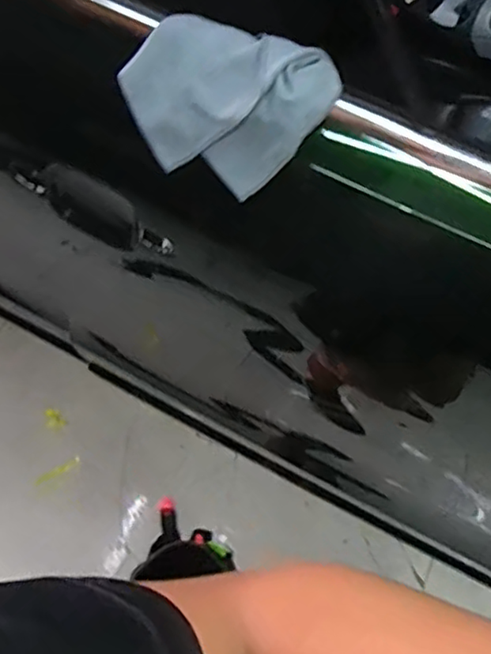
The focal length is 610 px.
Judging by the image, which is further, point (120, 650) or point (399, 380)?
point (399, 380)

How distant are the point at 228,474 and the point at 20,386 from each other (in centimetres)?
56.2

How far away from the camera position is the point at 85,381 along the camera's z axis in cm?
154.2

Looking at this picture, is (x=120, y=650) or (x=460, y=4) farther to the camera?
(x=460, y=4)

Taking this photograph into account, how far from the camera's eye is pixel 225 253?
43.24 inches

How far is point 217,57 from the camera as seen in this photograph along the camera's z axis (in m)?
0.51

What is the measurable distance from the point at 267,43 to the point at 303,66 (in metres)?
0.04

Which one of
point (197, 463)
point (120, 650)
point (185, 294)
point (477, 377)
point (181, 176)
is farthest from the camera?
point (197, 463)

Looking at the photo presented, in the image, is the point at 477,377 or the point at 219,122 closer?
the point at 219,122

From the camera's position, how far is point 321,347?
3.544 feet

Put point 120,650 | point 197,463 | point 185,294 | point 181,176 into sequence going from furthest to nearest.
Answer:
point 197,463
point 185,294
point 181,176
point 120,650

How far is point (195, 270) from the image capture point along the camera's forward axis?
1.12 meters

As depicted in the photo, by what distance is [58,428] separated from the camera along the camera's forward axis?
1.53m

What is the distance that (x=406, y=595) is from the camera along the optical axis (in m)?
0.24

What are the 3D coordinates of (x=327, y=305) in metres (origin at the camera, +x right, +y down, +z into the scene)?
(0.142, -0.038, 1.056)

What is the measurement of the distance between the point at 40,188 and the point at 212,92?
255 millimetres

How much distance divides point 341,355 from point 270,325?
0.15 m

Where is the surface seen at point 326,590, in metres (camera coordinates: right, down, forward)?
(0.033, 0.106, 0.257)

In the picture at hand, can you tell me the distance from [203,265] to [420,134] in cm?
67.1

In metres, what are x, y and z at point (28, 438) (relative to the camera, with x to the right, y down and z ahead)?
(-0.522, 0.267, 1.534)

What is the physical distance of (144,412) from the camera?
150.6cm

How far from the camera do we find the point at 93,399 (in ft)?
5.02

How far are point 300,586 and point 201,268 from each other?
89.0 centimetres
